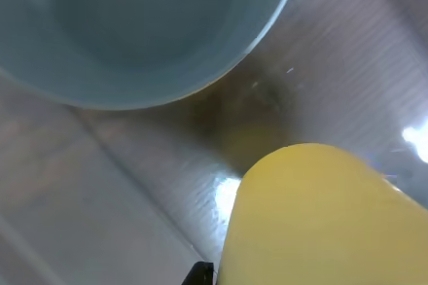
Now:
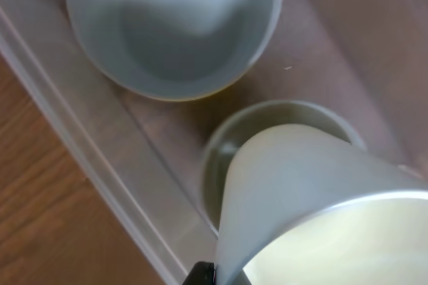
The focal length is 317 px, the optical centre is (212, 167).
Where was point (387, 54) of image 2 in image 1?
out of view
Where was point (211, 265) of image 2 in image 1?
on the gripper
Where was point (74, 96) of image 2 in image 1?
out of view
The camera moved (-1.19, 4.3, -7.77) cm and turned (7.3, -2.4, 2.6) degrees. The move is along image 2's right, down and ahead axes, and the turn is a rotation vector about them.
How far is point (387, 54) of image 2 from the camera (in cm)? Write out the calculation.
Same point in image 1: out of view, so can't triangulate
Depth ~ 23.7 cm
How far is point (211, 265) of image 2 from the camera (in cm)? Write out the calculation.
Same point in image 1: it moves with the camera, so can't triangulate
Depth ~ 9.2 cm
